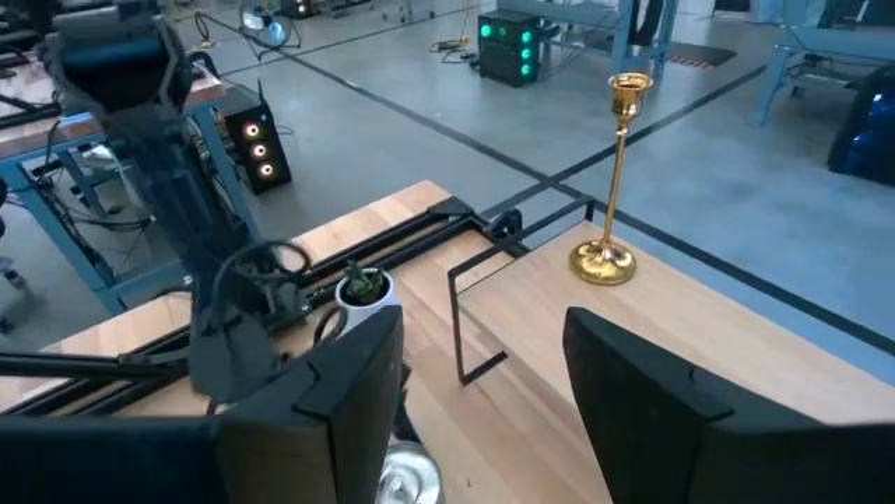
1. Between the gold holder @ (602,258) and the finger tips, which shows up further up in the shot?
The gold holder @ (602,258)
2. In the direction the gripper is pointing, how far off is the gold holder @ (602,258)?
33.4 centimetres
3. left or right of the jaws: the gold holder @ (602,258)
Right
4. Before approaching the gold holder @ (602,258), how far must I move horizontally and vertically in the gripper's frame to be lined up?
Right 14.8 centimetres, down 11.6 centimetres
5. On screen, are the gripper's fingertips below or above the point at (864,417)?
Above
